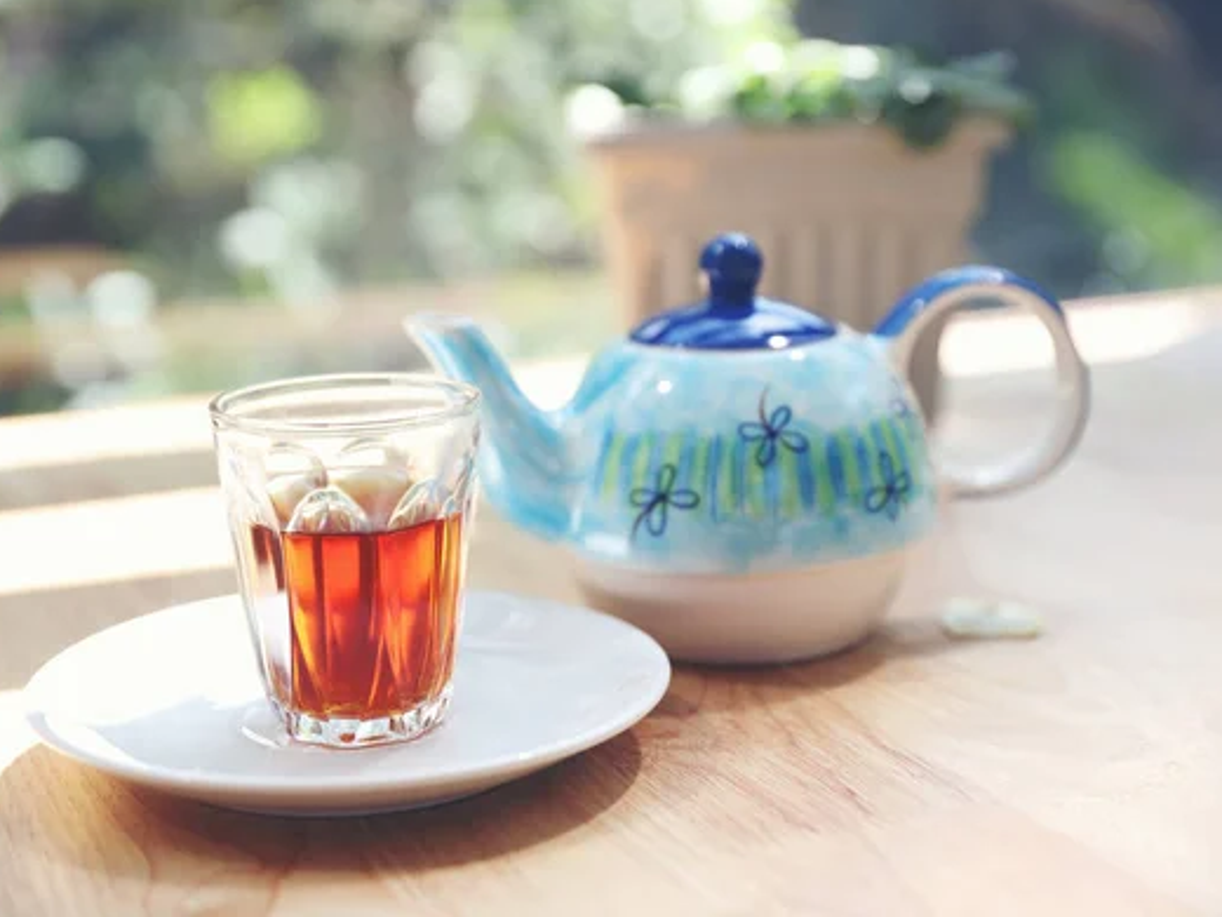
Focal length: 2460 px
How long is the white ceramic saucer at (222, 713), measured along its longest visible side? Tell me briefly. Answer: Estimated 16.4cm.
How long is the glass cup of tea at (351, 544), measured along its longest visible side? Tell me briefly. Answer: Estimated 9.6cm.
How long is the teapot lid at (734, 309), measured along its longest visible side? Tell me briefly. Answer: Estimated 5.7cm.
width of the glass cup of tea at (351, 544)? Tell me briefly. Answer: 5.8cm
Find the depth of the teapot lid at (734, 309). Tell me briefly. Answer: 70.8cm.
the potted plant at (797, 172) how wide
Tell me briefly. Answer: I'd put it at 16.0cm.
